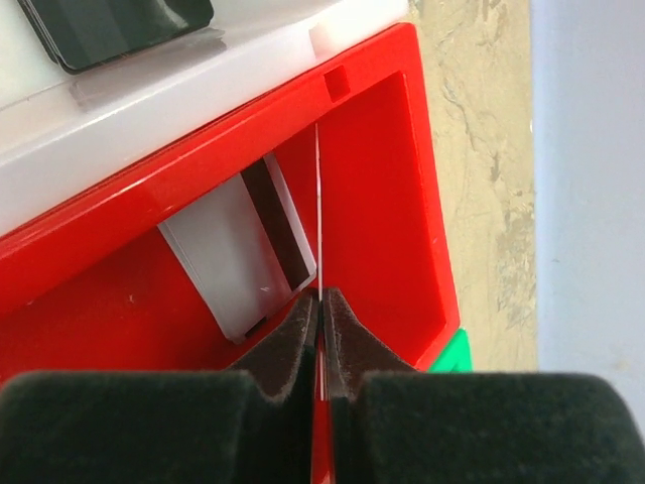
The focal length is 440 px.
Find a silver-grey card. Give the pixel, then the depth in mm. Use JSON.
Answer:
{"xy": [237, 258], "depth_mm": 186}

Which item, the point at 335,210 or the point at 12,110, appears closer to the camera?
the point at 12,110

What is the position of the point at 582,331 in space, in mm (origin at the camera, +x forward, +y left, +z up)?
(497, -299, -103)

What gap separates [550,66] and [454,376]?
16.07 inches

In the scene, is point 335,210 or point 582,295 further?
point 582,295

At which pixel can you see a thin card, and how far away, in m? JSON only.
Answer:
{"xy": [318, 202], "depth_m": 0.179}

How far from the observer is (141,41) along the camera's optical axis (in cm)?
13.9

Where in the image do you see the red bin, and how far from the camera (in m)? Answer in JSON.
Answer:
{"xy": [393, 151], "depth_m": 0.139}

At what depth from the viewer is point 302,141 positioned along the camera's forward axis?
0.553ft

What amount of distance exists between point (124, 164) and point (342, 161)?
95 millimetres

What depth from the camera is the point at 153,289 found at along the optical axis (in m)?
0.164

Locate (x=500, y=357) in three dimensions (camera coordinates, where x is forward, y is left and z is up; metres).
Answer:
(0.444, -0.182, -0.118)

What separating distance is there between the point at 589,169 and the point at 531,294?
14.6cm

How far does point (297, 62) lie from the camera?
95 millimetres

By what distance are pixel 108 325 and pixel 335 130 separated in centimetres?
10.6

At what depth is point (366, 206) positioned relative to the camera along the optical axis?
0.163 meters

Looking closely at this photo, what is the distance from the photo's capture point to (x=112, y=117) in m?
0.071

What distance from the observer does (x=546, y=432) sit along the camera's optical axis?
0.031 metres

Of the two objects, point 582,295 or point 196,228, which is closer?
point 196,228

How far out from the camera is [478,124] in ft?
1.022
